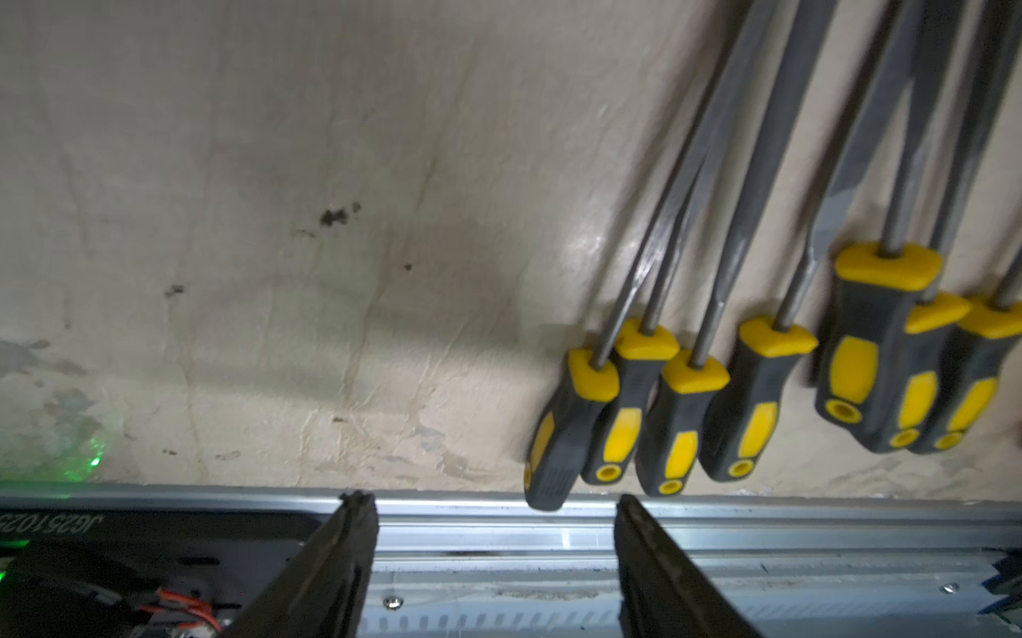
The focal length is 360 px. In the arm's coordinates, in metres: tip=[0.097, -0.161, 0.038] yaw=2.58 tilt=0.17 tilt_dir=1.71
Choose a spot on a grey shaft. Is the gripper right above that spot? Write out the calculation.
Grey shaft: at (750, 211)
Spot straight below the gripper: (487, 421)
Gap right in the picture ~ 0.058 m
Gap up in the picture ~ 0.068 m
Picture right, in the arm's axes = (cos(yaw), sin(yaw)) = (cos(2.58), sin(2.58)) = (-0.846, 0.533)
Picture up, in the arm's axes = (-sin(yaw), cos(yaw)) = (-0.533, -0.846)
Move = gap right * picture right + gap up * picture up = 0.058 * (-0.846, 0.533) + 0.068 * (-0.533, -0.846) = (-0.085, -0.027) m
Target = tip + move = (0.097, -0.161) + (-0.085, -0.027) = (0.012, -0.188) m
Distance to move = sqrt((-0.085)**2 + (-0.027)**2) = 0.089 m
Lined up (within 0.02 m)? 0.089 >= 0.02, so no
